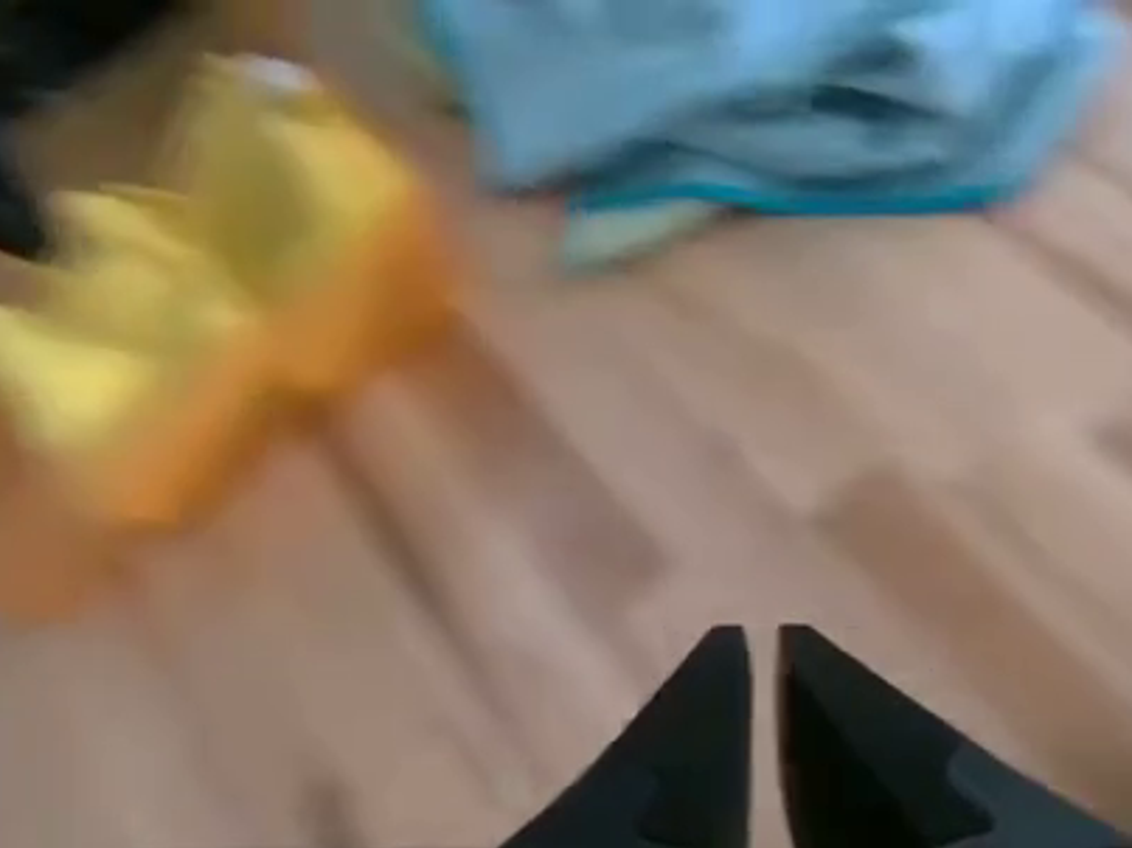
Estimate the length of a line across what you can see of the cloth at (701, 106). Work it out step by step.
Real size ≈ 27.2 cm
Edge pixels: (467, 106), (1082, 106)
Size in the image = 1082 − 467 = 615 px
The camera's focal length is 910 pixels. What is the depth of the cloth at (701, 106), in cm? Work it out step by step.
Depth = focal length × real size / size in the image = 910 × 27.2 / 615 = 40.2 cm
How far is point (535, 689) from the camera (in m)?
0.33
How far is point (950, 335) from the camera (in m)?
0.35
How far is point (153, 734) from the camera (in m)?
0.36
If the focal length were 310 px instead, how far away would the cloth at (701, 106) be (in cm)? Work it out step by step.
Depth = focal length × real size / size in the image = 310 × 27.2 / 615 = 13.7 cm
